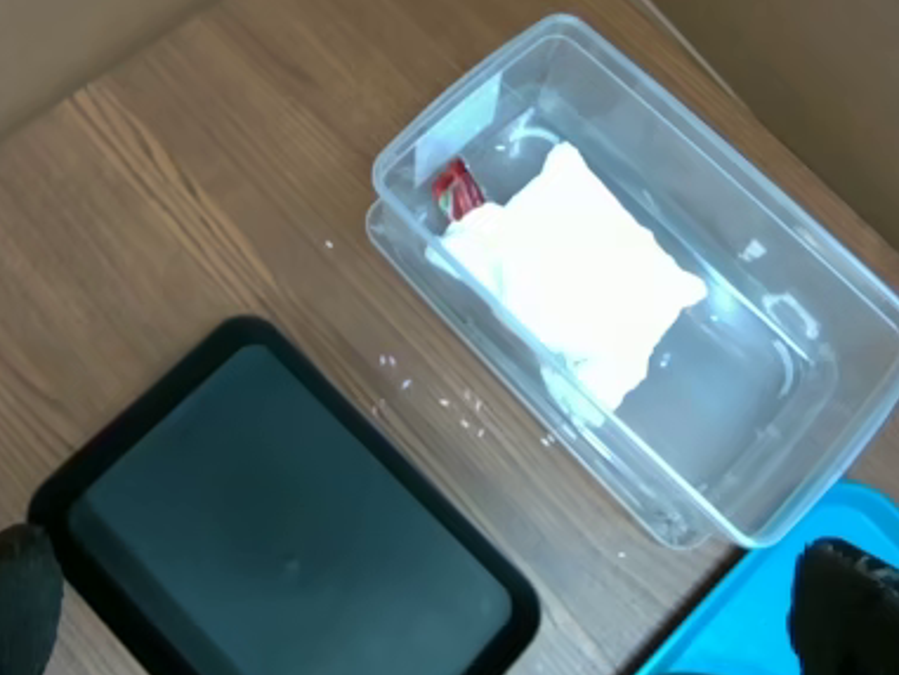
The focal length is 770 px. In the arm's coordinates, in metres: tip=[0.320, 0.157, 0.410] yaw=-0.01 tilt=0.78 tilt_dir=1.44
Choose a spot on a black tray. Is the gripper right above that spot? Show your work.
Black tray: pixel (281, 567)
Spot straight below the gripper: (350, 554)
Gap right in the picture ≈ -0.043 m
Gap up in the picture ≈ -0.008 m
Picture right, in the arm's axes = (cos(yaw), sin(yaw)) = (cos(-0.01), sin(-0.01)) = (1.000, -0.010)
Picture up, in the arm's axes = (-sin(yaw), cos(yaw)) = (0.010, 1.000)
Move = gap right × picture right + gap up × picture up = -0.043 × (1.000, -0.010) + (-0.008) × (0.010, 1.000) = (-0.043, -0.008) m
Target = tip + move = (0.320, 0.157) + (-0.043, -0.008) = (0.277, 0.149) m
Distance to move = √((-0.043)² + (-0.008)²) = 0.044 m
Lined up (within 0.02 m)? 0.044 ≥ 0.02, so no
